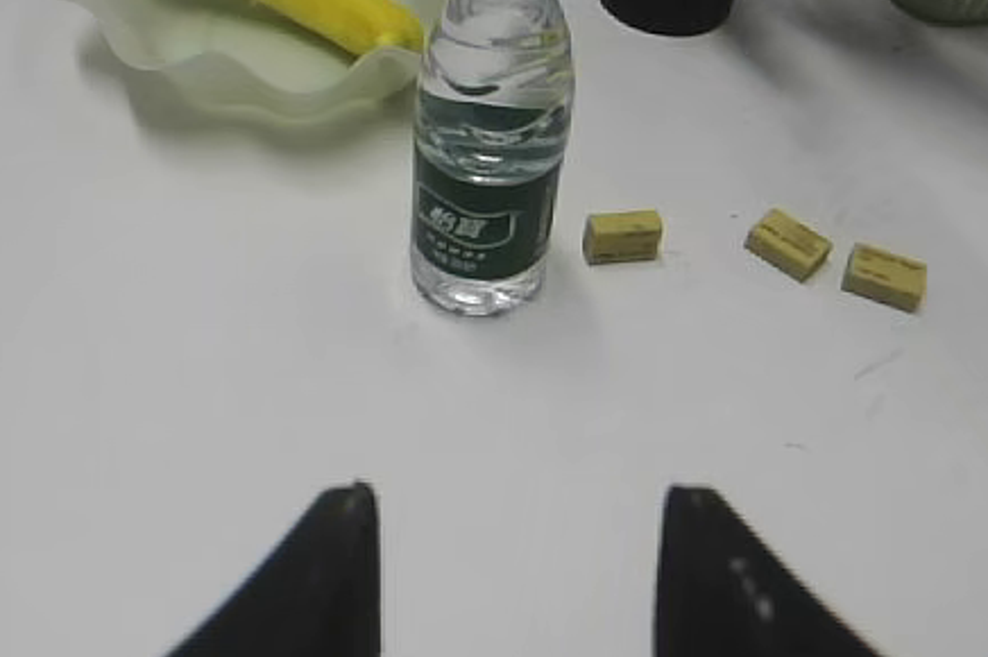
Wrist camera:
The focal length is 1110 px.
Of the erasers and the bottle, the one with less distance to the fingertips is the bottle.
